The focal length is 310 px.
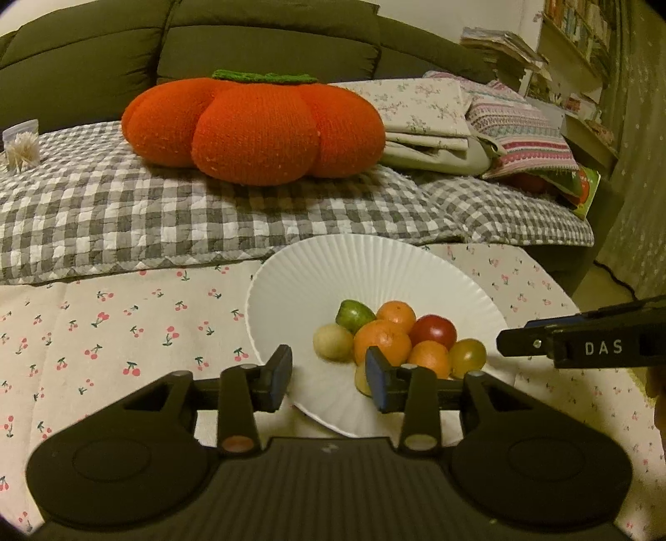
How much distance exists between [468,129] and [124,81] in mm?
789

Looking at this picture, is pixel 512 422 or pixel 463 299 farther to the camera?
pixel 463 299

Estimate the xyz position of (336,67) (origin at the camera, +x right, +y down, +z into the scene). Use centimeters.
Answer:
(1.8, -56.3, 68.1)

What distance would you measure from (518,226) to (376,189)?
0.29 meters

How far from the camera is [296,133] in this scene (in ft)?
0.92

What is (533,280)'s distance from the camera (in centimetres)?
37.3

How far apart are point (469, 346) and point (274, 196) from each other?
24.8cm

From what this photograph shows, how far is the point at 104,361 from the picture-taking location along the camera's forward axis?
0.603 ft

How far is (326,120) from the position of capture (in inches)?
11.88

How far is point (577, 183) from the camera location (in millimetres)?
584

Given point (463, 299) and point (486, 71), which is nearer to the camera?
point (463, 299)

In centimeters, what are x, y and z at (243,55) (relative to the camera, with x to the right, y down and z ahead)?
(-21.5, -56.3, 60.5)

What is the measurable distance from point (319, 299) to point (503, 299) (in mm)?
235

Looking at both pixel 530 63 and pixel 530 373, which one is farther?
pixel 530 63

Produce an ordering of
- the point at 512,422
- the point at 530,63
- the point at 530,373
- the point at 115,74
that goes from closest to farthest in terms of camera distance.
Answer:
1. the point at 512,422
2. the point at 530,373
3. the point at 115,74
4. the point at 530,63

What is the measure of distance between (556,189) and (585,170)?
0.466ft

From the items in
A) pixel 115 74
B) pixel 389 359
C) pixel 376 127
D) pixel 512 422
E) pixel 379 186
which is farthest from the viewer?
pixel 115 74

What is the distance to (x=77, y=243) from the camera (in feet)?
0.75

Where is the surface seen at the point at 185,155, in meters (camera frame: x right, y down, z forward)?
(-0.145, -0.126, 0.271)

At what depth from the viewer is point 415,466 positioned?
5.2cm

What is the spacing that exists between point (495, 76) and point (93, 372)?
54.39 inches

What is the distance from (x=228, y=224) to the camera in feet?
0.96

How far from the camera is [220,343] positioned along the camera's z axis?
22.3 cm
